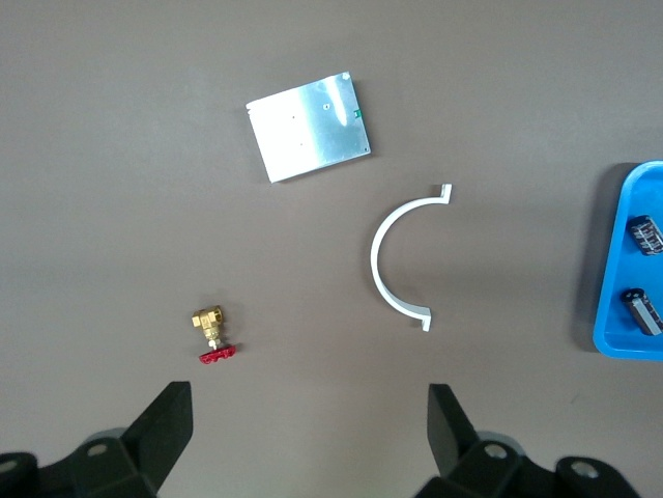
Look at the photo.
The silver plate is approximately 5.1 in in width.
The scene depth at the curved white strip is 21.6 in.
The segment joining the electrolytic capacitor at (634, 298) and the silver plate at (309, 129) has a length of 19.0 in.
The silver plate has a depth from the camera of 19.2 in.
The z-distance from the camera to the electrolytic capacitor at (634, 298) is 20.9 in.
